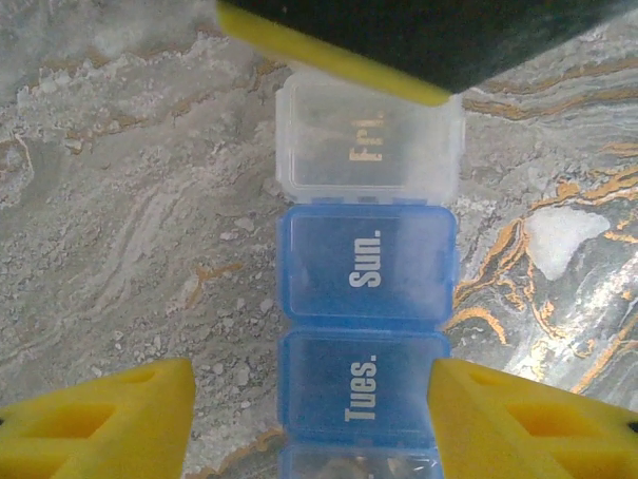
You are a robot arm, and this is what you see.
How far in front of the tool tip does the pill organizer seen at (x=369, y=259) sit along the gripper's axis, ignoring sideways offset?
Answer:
0.5 in.
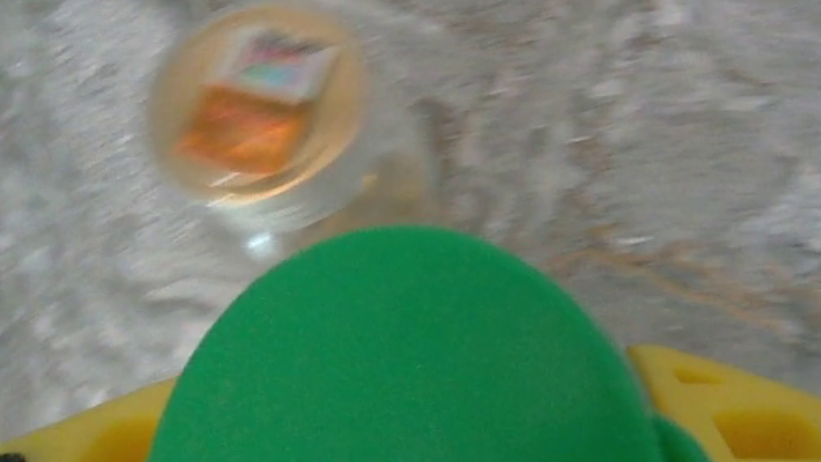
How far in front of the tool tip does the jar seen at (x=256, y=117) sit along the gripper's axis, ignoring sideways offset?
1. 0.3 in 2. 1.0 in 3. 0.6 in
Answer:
2. 1.0 in
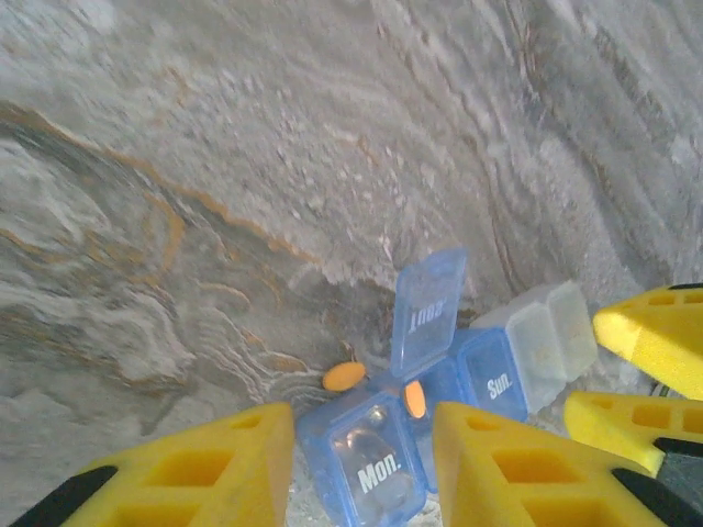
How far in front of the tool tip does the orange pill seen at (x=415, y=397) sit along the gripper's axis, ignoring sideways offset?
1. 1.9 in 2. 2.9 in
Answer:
1. 1.9 in
